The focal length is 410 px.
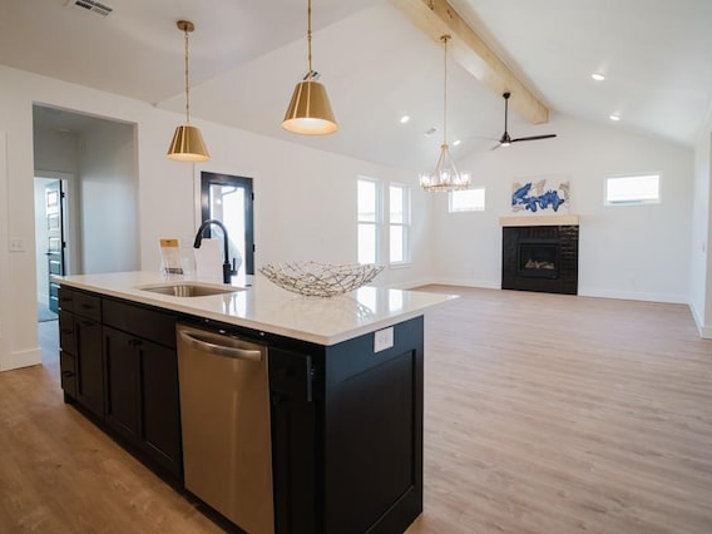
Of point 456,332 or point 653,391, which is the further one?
point 456,332

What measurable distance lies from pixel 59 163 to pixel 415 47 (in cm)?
510

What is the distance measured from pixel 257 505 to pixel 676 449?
2.27m

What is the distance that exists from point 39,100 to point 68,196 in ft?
8.21

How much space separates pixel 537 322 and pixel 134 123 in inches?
213

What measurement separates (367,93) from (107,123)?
337 cm

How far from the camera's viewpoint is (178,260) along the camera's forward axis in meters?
2.86

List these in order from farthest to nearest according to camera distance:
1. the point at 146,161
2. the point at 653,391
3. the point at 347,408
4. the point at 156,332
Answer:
the point at 146,161, the point at 653,391, the point at 156,332, the point at 347,408

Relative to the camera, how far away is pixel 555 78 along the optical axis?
18.3ft

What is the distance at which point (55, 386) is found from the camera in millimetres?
3140

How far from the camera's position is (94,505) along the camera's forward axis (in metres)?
1.76

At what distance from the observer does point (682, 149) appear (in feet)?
22.5

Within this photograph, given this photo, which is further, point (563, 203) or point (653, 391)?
point (563, 203)

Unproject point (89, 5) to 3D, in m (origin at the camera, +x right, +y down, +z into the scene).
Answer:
(-1.75, -1.72, 2.62)

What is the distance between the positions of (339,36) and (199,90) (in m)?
1.62

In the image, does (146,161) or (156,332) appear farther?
(146,161)

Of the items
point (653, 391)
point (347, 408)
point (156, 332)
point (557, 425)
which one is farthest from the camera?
point (653, 391)

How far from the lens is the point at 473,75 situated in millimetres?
5766

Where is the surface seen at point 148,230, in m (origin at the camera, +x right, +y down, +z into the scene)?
(-2.31, -0.41, 4.45)

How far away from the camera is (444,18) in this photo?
161 inches

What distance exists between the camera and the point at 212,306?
1628 mm

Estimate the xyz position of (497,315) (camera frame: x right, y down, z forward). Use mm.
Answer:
(2043, 700, 5964)

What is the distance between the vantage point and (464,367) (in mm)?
3628
